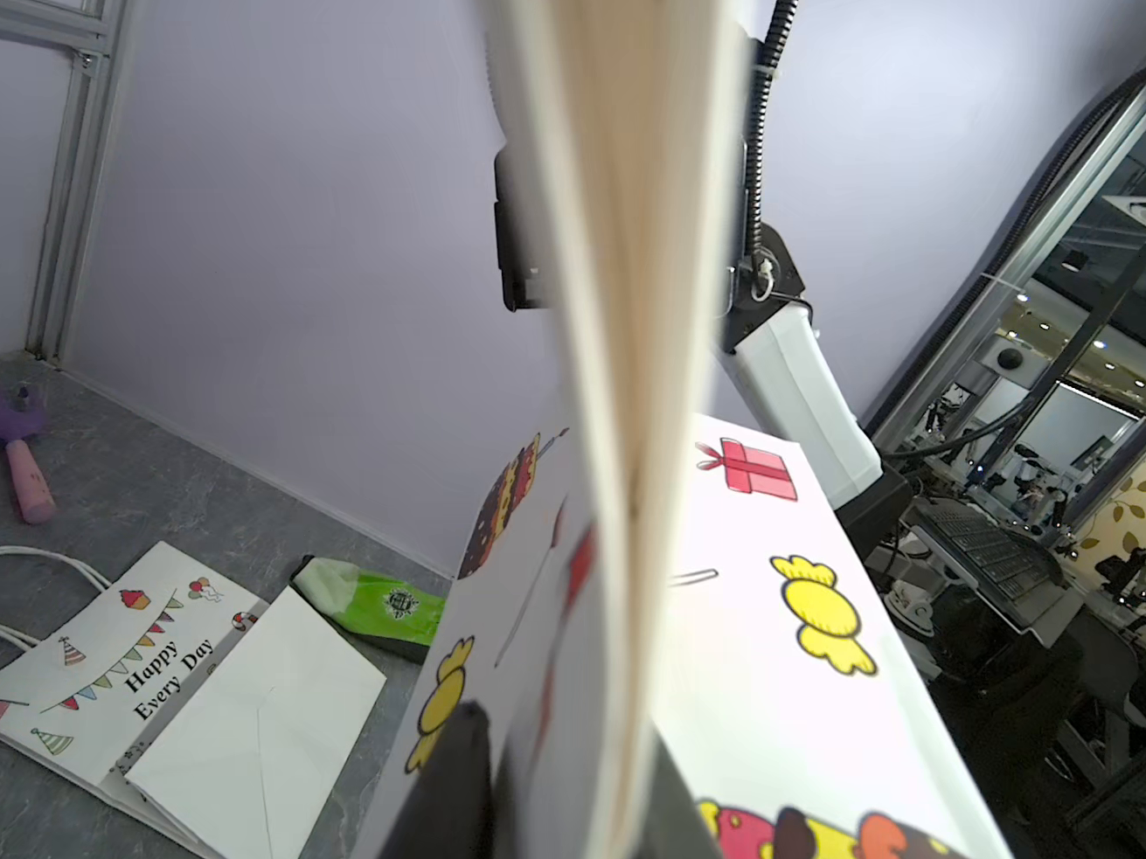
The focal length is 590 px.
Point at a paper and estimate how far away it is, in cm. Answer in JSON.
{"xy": [239, 771], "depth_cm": 47.4}
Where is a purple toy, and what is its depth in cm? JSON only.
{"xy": [11, 421], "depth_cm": 63.6}
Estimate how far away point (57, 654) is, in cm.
49.1
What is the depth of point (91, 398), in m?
0.753
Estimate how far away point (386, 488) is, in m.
0.806
